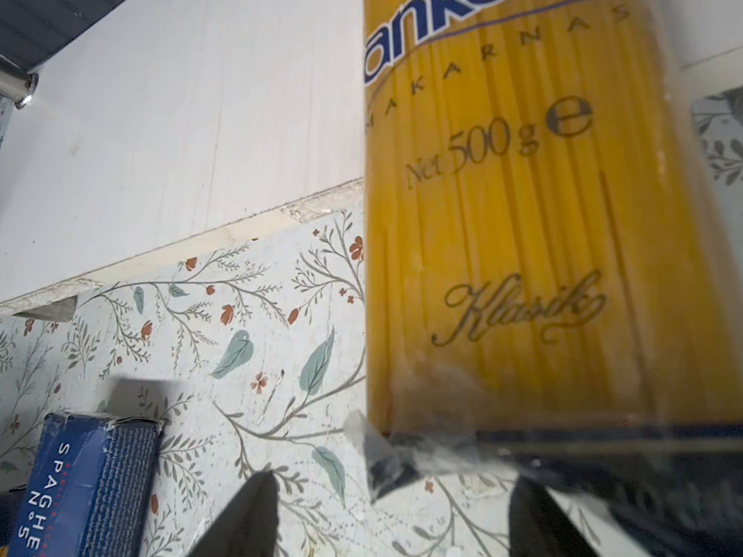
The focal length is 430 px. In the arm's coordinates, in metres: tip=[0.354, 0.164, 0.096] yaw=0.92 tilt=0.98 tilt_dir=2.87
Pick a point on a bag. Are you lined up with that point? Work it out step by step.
Bag: pixel (534, 174)
Spot straight below the gripper: (393, 496)
Gap right in the image: about 0.042 m
Gap up in the image: about 0.059 m
Image right, in the arm's axes = (cos(yaw), sin(yaw)) = (cos(0.92), sin(0.92)) = (0.606, 0.796)
Image up, in the arm's axes = (-sin(yaw), cos(yaw)) = (-0.796, 0.606)
Move = gap right * image right + gap up * image up = 0.042 * (0.606, 0.796) + 0.059 * (-0.796, 0.606) = (-0.022, 0.069) m
New position = tip + move = (0.354, 0.164) + (-0.022, 0.069) = (0.332, 0.233) m
Length of the move = sqrt((-0.022)^2 + 0.069^2) = 0.072 m
Lined up (within 0.02 m)? 0.072 >= 0.02, so no
